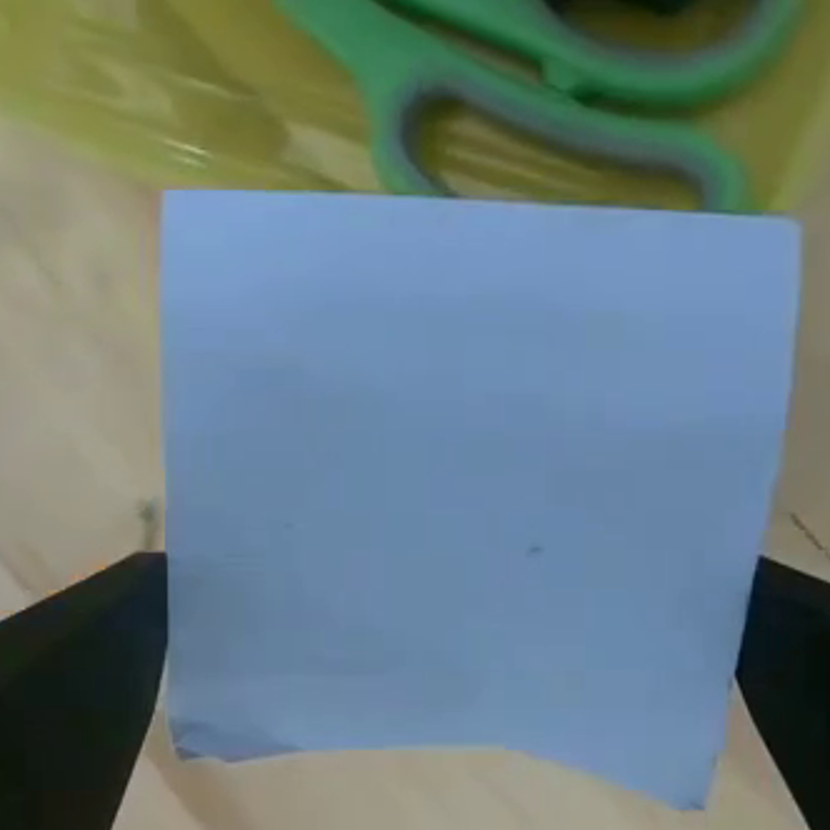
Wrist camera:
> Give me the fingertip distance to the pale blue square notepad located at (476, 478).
About 0.019 m.
